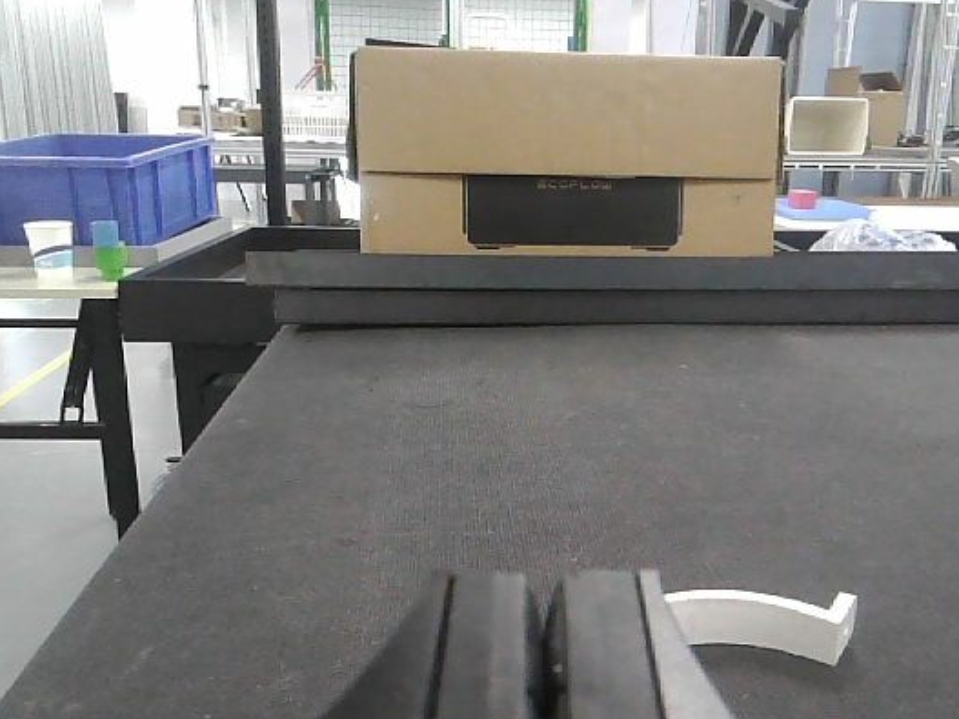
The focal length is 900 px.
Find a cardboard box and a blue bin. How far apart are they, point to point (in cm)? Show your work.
Cardboard box: at (504, 151), depth ≈ 95.0 cm
Blue bin: at (150, 182), depth ≈ 150.6 cm
Gap in the image plane ≈ 61.0 cm
Depth gap = 150.6 − 95.0 = 55.6 cm
Distance = √(gap in the image plane² + depth gap²) = √(61.0² + 55.6²) = 82.5 cm
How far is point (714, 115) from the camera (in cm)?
96.5
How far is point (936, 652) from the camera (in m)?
0.407
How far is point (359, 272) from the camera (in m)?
0.936
